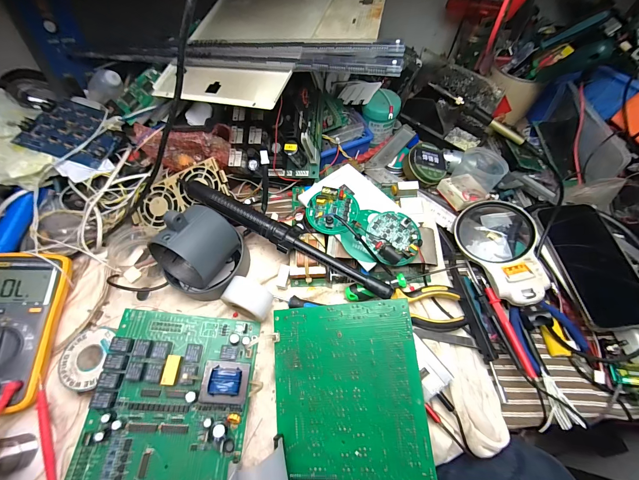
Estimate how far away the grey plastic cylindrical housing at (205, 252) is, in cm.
36.1
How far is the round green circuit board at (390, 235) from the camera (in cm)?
37.4
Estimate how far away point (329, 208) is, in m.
0.374
